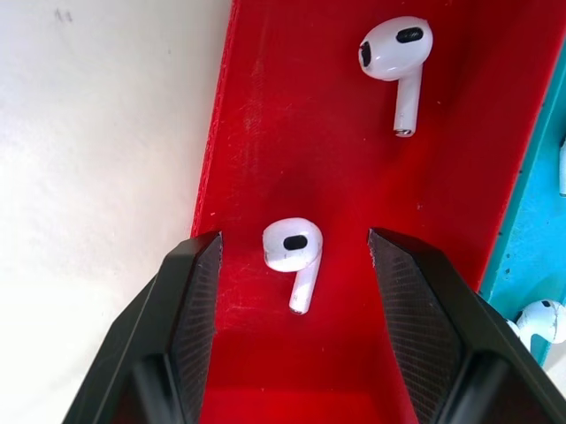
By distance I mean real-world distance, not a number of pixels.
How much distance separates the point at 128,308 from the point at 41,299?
62 mm

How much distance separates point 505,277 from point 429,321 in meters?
0.087

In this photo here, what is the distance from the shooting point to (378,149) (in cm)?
11.6

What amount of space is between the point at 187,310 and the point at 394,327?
0.051m

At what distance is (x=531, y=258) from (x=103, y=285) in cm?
15.3

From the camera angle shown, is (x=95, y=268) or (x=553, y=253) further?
(x=553, y=253)

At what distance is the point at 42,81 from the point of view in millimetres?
97

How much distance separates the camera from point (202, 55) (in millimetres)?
102

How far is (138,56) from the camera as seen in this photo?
10.0 centimetres

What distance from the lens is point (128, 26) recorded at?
0.098 meters

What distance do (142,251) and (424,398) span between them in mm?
87

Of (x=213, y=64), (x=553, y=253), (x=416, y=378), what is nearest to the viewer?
(x=416, y=378)

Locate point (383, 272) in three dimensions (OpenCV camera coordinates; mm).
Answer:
(29, 17, 99)

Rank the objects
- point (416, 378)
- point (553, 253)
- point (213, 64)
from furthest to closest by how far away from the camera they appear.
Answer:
point (553, 253), point (213, 64), point (416, 378)

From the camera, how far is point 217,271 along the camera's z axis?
10.2 centimetres

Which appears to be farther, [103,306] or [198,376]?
[103,306]

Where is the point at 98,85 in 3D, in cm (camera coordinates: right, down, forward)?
(-5.2, -3.6, 10.0)

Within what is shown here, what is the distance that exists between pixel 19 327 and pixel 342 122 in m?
0.120

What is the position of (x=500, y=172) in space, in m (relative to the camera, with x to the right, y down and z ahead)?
(0.056, -0.010, 0.088)

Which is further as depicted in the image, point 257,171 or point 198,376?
point 257,171

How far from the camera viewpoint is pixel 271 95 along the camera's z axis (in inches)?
4.18

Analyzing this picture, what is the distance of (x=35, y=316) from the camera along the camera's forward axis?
0.357 feet

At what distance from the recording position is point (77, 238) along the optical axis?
10.7cm
